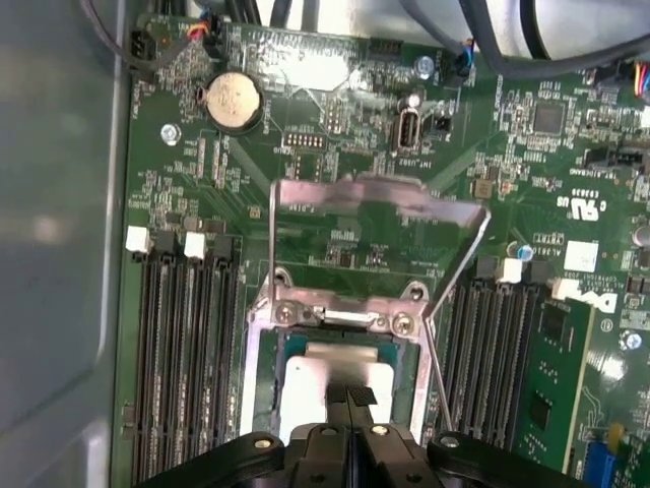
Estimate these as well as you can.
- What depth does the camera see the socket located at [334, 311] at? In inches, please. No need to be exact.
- 6 in, roughly.
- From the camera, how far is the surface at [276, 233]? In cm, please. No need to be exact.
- Approximately 16 cm.
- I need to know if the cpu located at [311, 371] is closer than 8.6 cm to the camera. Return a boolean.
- false
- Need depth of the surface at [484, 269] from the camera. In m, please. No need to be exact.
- About 0.15 m from the camera.
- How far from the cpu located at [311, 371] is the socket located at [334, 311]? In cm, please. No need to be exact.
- Around 3 cm, point to point.
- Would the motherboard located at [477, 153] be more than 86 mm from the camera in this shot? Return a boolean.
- true
